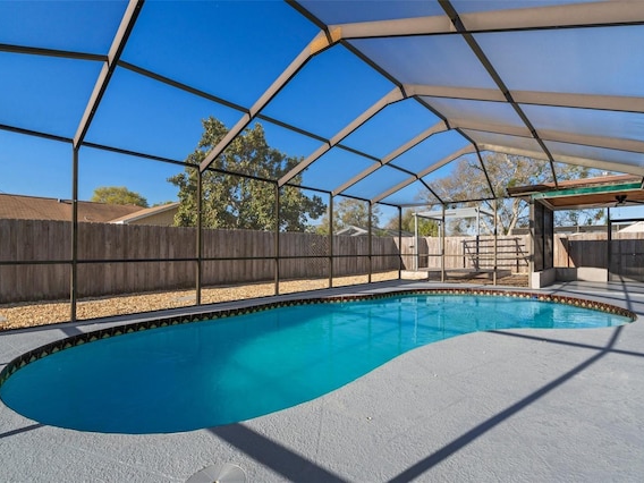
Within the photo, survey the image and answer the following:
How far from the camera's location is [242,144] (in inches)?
622

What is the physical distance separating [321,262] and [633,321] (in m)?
9.27

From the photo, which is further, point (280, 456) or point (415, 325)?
point (415, 325)

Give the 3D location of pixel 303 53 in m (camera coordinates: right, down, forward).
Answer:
(-0.25, -2.60, 4.92)

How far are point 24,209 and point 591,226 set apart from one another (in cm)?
2497

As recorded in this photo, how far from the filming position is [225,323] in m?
6.13

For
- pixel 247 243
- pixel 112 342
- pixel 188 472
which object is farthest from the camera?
pixel 247 243

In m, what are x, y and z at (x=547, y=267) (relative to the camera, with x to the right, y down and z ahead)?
(6.96, 0.79, 10.62)

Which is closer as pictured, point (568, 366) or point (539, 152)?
point (568, 366)

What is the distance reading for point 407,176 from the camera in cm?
978

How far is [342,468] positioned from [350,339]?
4.07 meters

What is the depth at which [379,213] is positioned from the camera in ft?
105

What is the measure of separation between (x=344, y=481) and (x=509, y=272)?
1328 centimetres

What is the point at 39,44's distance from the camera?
12.9ft

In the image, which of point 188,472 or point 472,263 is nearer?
point 188,472

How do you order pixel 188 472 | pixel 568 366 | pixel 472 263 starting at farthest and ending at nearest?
pixel 472 263 → pixel 568 366 → pixel 188 472

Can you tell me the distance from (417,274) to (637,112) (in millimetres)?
9075

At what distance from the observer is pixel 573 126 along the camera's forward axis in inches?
213

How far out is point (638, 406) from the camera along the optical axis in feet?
7.54

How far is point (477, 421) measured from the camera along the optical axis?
6.97 feet

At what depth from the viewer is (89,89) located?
470 cm

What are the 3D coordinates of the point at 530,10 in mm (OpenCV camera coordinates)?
(1925, -2130, 3185)

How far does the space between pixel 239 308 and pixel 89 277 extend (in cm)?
367
